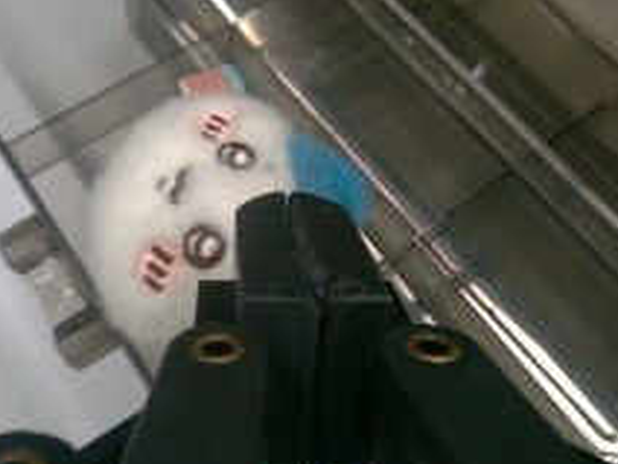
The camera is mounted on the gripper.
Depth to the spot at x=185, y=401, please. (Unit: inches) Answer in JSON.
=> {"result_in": 2.5}
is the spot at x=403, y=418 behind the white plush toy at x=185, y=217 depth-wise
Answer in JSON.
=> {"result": false}
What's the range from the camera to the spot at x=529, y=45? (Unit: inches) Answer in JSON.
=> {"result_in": 10.4}
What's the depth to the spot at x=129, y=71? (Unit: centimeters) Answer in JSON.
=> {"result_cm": 25.3}
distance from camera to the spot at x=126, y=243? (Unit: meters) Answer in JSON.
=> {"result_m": 0.121}
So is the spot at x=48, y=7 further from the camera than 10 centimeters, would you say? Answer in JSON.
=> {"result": true}
